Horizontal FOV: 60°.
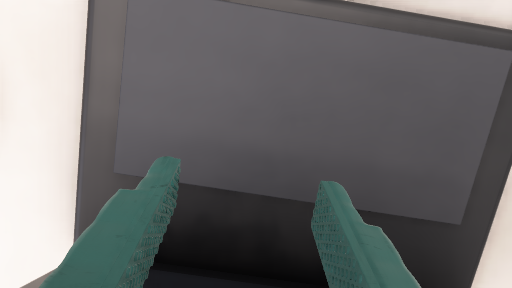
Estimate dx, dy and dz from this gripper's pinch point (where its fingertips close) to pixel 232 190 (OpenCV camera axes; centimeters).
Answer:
(-1.4, 1.3, 13.9)

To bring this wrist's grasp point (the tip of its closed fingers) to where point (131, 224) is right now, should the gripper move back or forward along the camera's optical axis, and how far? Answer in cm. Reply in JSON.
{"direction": "back", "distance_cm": 7.5}

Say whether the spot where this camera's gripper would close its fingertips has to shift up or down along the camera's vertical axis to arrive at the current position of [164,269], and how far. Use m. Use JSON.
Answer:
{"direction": "down", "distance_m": 0.075}

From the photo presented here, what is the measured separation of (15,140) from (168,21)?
0.166 meters

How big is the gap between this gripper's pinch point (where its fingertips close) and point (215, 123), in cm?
13.3

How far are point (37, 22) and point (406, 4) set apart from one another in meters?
0.281

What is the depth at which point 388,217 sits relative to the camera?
35.6 cm

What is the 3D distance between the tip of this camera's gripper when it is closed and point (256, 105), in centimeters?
13.2

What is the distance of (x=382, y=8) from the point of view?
0.316 meters

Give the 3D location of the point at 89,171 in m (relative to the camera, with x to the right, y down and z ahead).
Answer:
(-0.130, 0.021, 0.344)

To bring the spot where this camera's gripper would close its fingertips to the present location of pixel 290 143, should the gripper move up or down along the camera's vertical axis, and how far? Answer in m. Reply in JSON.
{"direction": "up", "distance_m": 0.023}

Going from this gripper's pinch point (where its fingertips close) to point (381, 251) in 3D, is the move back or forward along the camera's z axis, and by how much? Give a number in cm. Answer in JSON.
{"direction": "back", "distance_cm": 6.4}

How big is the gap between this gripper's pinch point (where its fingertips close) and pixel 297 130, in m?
0.135

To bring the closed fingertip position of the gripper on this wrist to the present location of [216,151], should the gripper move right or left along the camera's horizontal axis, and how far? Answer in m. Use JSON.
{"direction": "left", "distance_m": 0.026}

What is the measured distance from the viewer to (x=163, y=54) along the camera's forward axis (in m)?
0.317

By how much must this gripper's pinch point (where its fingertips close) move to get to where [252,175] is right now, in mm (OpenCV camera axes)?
(1, 1, 136)

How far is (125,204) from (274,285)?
229 mm

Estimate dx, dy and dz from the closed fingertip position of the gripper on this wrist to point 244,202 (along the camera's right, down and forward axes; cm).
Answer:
(-0.5, 2.4, 14.5)

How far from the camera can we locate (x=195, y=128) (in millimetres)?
332

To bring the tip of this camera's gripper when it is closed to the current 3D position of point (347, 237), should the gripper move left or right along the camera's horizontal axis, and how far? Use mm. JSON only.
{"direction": "right", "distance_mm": 35}
